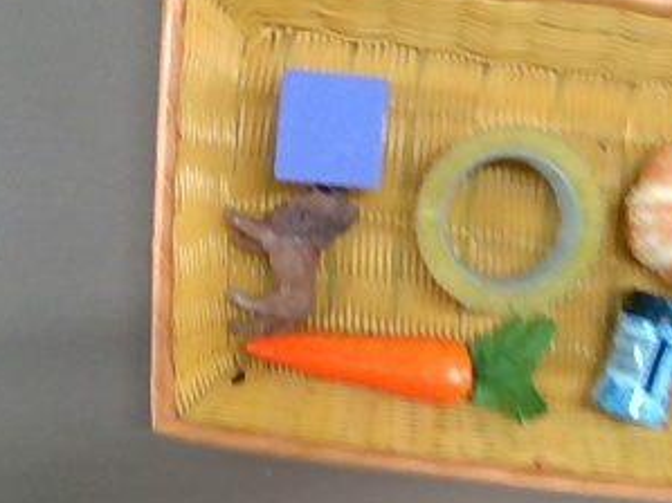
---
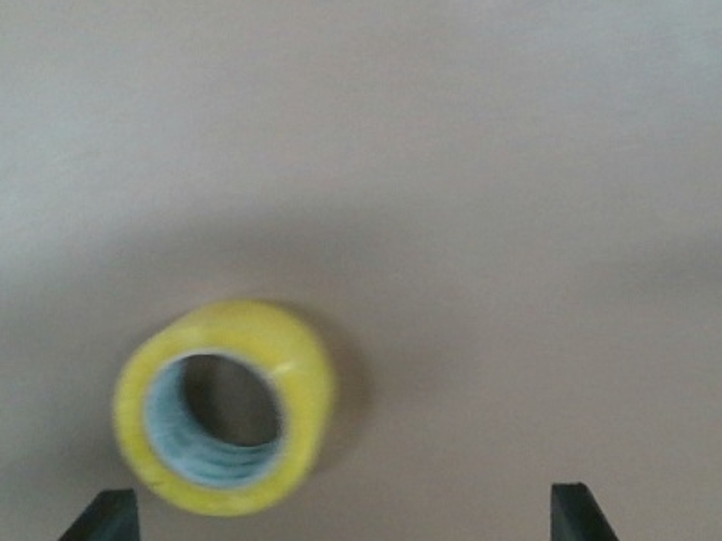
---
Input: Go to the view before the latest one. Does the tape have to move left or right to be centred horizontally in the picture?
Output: Left.
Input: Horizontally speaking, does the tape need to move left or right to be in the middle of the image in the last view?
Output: Right.
